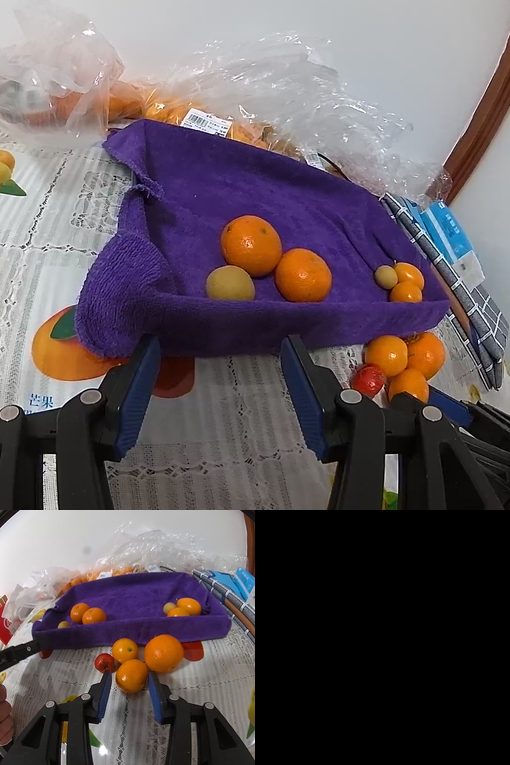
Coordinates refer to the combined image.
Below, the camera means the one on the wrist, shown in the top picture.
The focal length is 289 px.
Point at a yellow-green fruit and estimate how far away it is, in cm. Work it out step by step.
Position in the image: (230, 284)
Edge pixels: (206, 283), (252, 283)
Span in pixels = 252 - 206 = 46 px
Actual span: about 2.6 cm
Distance from the camera = focal length * actual span / span in pixels = 289 * 2.6 / 46 = 16.3 cm
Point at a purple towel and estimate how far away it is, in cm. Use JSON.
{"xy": [272, 195], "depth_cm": 30.0}
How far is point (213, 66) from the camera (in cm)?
34.6
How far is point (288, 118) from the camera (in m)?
0.379
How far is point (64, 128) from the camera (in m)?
0.238
